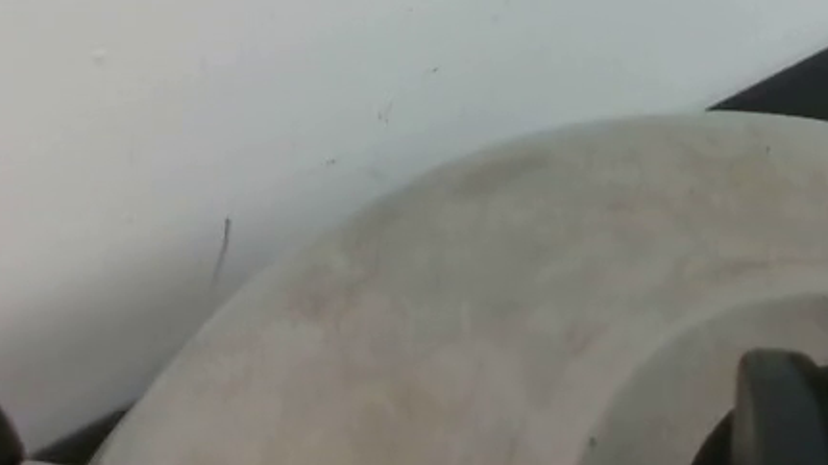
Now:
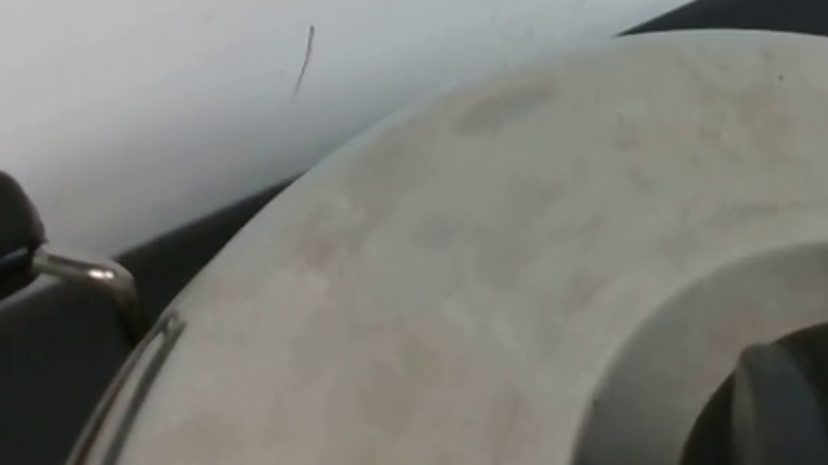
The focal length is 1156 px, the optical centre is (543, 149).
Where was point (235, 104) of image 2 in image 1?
[156, 293]
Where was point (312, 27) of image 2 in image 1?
[228, 218]
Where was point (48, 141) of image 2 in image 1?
out of view
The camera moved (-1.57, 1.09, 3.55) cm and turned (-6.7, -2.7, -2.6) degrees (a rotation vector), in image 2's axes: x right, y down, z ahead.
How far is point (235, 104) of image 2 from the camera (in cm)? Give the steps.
In image 1: (156, 293)
Lens distortion: small
With the camera's turn undone = (156, 293) rotated by (6.7, 2.7, 2.6) degrees = (215, 140)
Disparity in y = 140 - 104 = 36 px
Pixels from centre = 140 - 149 = -9 px
Depth = (focal length · move down - pixels from centre · move ahead) / disparity = (1156 · 1.09 - (-9) · 3.55) / 36 = (1260.04 - (-31.95)) / 36 = 1291.99 / 36 = 35.9 cm
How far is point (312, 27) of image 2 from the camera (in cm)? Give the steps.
In image 1: (228, 218)
Lens distortion: small
With the camera's turn undone = (228, 218) rotated by (6.7, 2.7, 2.6) degrees = (286, 70)
Disparity in y = 70 - 27 = 43 px
Pixels from centre = 70 - 149 = -79 px
Depth = (focal length · move down - pixels from centre · move ahead) / disparity = (1156 · 1.09 - (-79) · 3.55) / 43 = (1260.04 - (-280.45)) / 43 = 1540.49 / 43 = 35.8 cm
